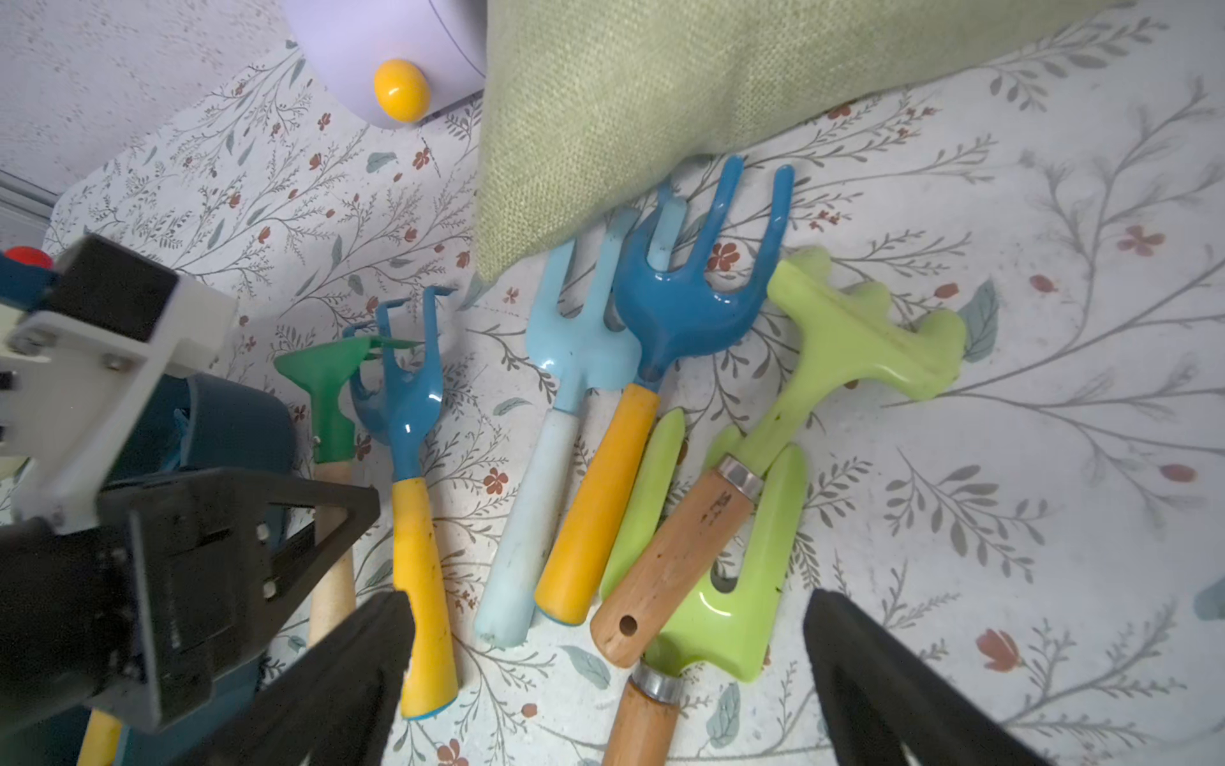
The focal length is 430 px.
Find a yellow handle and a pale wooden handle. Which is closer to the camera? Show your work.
Yellow handle: at (571, 576), depth ≈ 18.7 cm
Pale wooden handle: at (712, 512), depth ≈ 16.4 cm
Depths: 16.4 < 18.7
Answer: pale wooden handle
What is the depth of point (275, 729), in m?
0.060
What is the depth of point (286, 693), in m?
0.065
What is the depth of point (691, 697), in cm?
17.9
